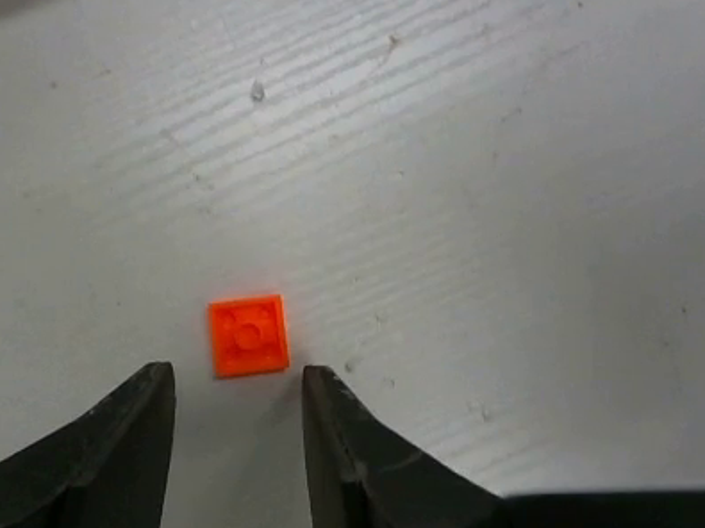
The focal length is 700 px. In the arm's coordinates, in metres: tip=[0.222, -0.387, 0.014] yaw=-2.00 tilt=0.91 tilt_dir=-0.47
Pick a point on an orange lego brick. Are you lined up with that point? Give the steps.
Orange lego brick: at (247, 329)
Spot straight below the gripper: (246, 378)
Gap right in the picture ≈ 0.001 m
Gap up in the picture ≈ 0.010 m
Picture right, in the arm's axes = (cos(yaw), sin(yaw)) = (cos(-2.00), sin(-2.00)) = (-0.416, -0.909)
Picture up, in the arm's axes = (-sin(yaw), cos(yaw)) = (0.909, -0.416)
Move = gap right × picture right + gap up × picture up = 0.001 × (-0.416, -0.909) + 0.010 × (0.909, -0.416) = (0.009, -0.005) m
New position = tip + move = (0.222, -0.387) + (0.009, -0.005) = (0.231, -0.392) m
Length of the move = √(0.009² + (-0.005)²) = 0.010 m
Lined up (within 0.02 m)? 0.010 < 0.02, so yes
